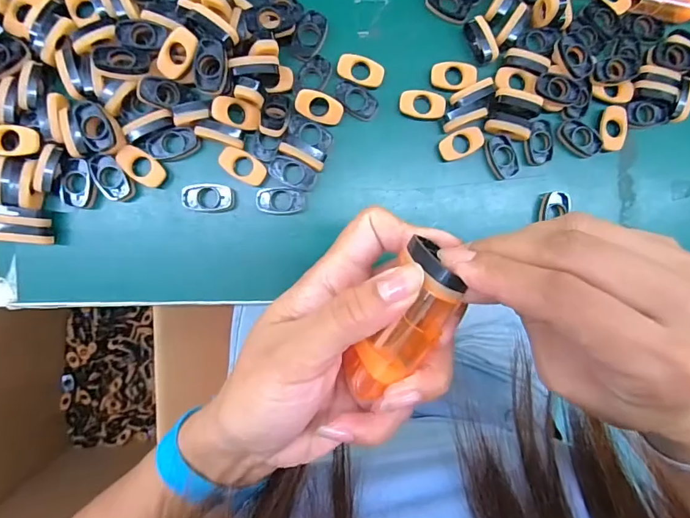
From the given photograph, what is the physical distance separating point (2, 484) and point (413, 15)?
96.3cm

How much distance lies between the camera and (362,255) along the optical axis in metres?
0.190

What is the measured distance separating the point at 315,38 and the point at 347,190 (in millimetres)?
108

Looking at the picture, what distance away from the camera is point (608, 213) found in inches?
12.63

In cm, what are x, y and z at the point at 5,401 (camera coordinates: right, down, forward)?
(-56.6, 23.5, 80.8)

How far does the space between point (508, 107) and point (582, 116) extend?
59 millimetres

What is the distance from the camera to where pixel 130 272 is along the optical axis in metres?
0.321

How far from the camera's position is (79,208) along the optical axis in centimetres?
31.5

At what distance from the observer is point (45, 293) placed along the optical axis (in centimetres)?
32.0

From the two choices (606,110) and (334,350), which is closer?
(334,350)

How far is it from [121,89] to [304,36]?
0.125 meters

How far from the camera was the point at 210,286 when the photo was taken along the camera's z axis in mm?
325

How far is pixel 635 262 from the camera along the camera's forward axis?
13.8 centimetres

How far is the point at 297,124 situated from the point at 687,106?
0.927 feet

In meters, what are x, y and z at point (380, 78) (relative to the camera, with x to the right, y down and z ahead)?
(0.026, -0.128, 0.307)

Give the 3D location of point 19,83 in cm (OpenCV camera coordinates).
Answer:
(-20.6, -11.3, 29.5)

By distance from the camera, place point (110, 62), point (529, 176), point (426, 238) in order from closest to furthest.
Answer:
point (426, 238) < point (110, 62) < point (529, 176)

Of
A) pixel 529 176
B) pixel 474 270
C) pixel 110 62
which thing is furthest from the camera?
pixel 529 176

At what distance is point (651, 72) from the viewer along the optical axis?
30.6 cm

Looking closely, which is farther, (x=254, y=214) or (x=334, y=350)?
(x=254, y=214)

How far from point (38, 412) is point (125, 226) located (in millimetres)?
766

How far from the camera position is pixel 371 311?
16.3 centimetres
